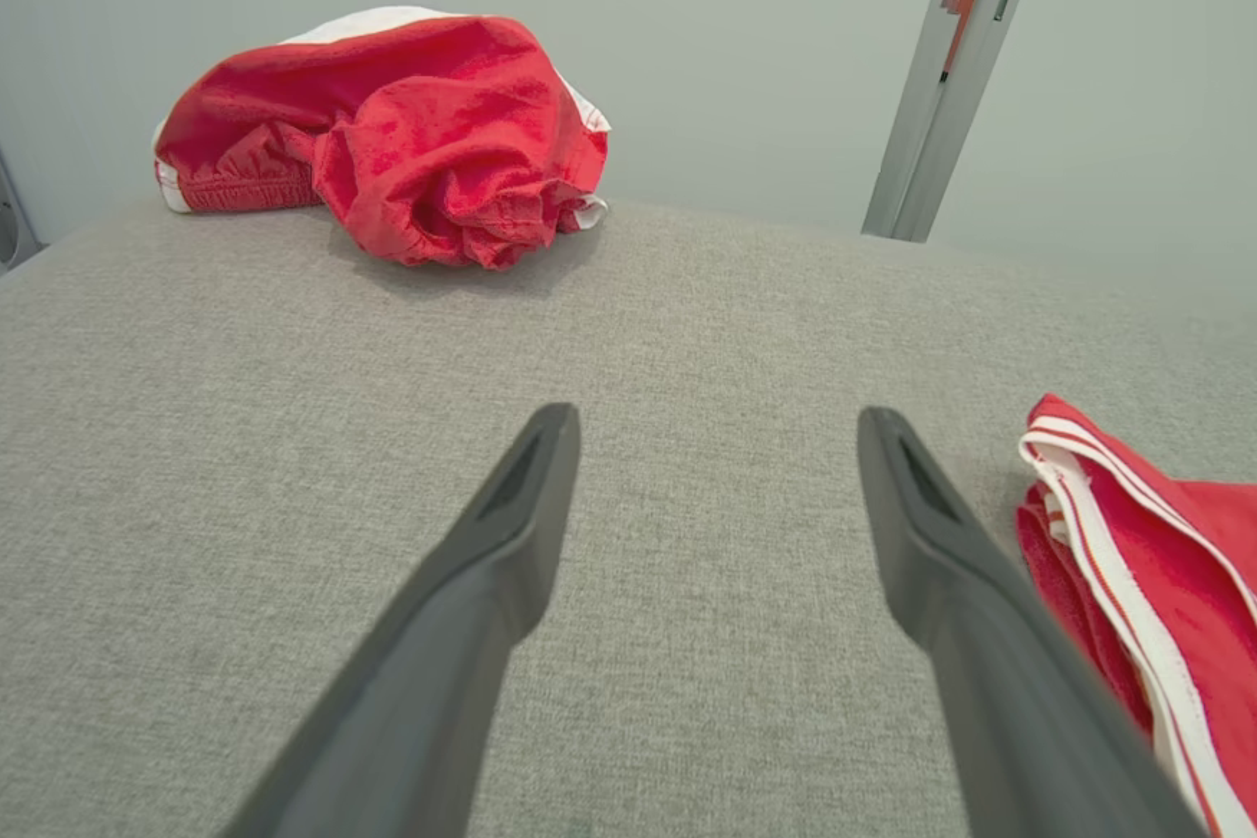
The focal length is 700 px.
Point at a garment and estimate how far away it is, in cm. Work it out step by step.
Pixel: (405, 117)
Edges: (175, 106), (605, 159)
Apparent span = sqrt((605 - 175)^2 + (159 - 106)^2) = 433 px
Real span ≈ 20.8 cm
Distance from the camera = focal length * real span / apparent span = 700 * 20.8 / 433 = 33.6 cm
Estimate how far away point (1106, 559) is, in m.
0.21
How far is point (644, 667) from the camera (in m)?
0.20
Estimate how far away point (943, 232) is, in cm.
76.2
